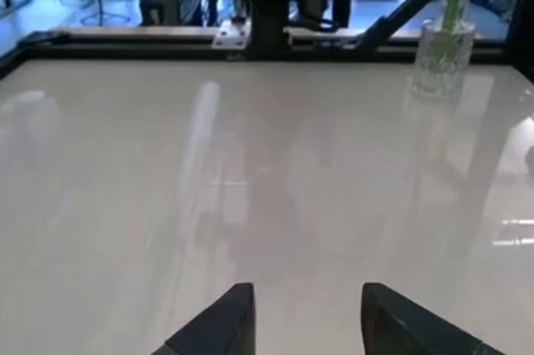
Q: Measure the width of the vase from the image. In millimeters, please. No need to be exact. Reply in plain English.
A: About 63 mm.
